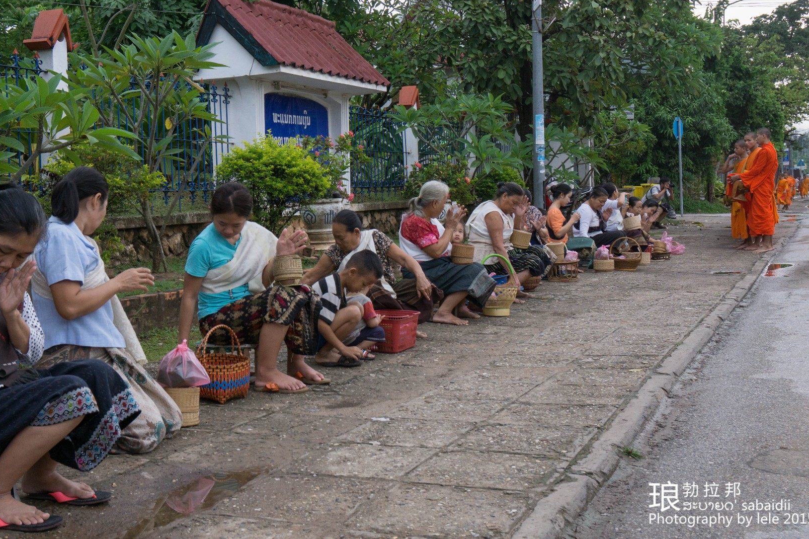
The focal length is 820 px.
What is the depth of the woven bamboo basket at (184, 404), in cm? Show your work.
Opposite edges: (182, 387), (182, 426)
Actual size ~ 21.5 cm
Size in pixels = 426 - 387 = 39 px
Distance from the camera = focal length * actual size / size in pixels = 820 * 21.5 / 39 = 452.1 cm
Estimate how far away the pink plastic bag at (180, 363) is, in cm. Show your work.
Opposite edges: (178, 344), (208, 383)
Actual size ~ 26.9 cm
Size in pixels = sqrt((208 - 178)**2 + (383 - 344)**2) = 49 px
Distance from the camera = focal length * actual size / size in pixels = 820 * 26.9 / 49 = 450.2 cm
